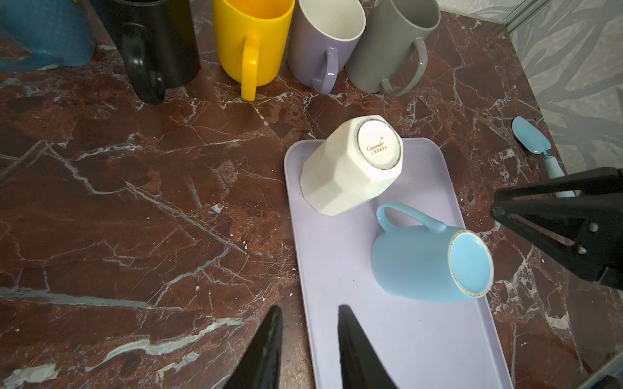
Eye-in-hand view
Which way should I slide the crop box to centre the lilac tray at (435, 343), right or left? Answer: right
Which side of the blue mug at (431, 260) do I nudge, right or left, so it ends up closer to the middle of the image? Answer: right
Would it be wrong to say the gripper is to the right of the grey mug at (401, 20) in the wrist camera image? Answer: yes
